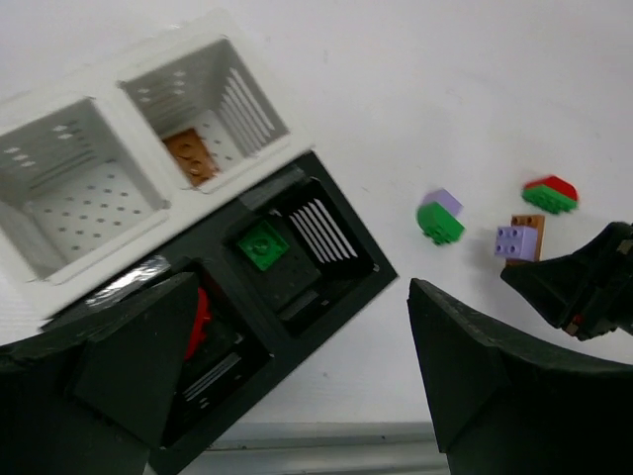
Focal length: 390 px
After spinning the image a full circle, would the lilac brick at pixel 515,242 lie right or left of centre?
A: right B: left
A
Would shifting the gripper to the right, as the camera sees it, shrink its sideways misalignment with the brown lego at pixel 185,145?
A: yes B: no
B
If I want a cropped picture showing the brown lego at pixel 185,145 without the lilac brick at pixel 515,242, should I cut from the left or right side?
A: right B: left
A
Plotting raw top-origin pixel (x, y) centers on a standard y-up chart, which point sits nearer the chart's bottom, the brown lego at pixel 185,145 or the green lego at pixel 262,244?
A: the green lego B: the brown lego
B
